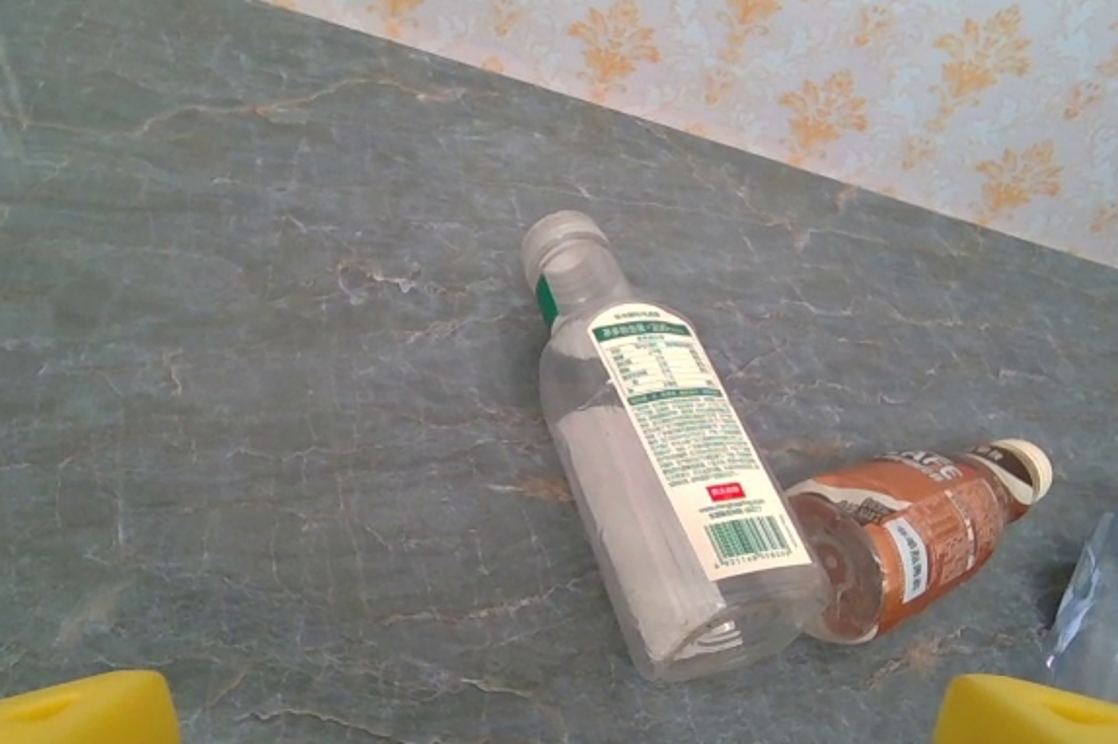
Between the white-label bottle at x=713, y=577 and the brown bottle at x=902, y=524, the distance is 3.2 in.
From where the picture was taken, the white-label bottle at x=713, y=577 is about 8.8 in away.
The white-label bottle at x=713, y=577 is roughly 2.6 in across.
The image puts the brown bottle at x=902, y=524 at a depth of 10.2 in.
